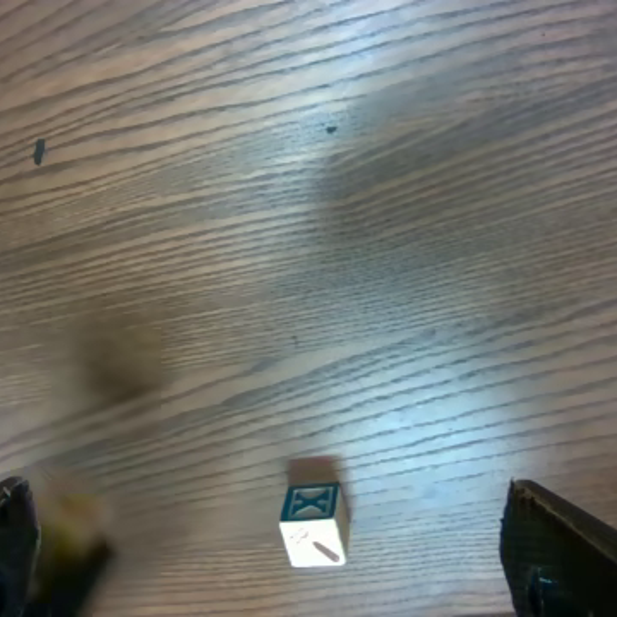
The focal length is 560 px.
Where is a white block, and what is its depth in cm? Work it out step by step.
Position in the image: (314, 523)
Endpoints: (314, 485), (314, 566)
Size in the image = 566 - 485 = 81 px
Actual size ≈ 4.1 cm
Depth = focal length · actual size / size in the image = 560 · 4.1 / 81 = 28.3 cm
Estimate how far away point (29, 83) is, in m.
0.26
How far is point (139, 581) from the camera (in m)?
0.37
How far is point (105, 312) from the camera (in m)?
0.30
